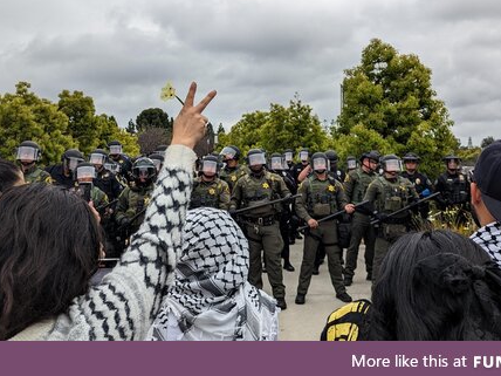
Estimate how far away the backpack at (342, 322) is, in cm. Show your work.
Opposite edges: (319, 339), (370, 301)
Actual size ≈ 19.7 cm
Apparent size = √((370 − 319)² + (339 − 301)²) = 64 px
Focal length ≈ 510 px
Distance from the camera = focal length × actual size / apparent size = 510 × 19.7 / 64 = 157.0 cm
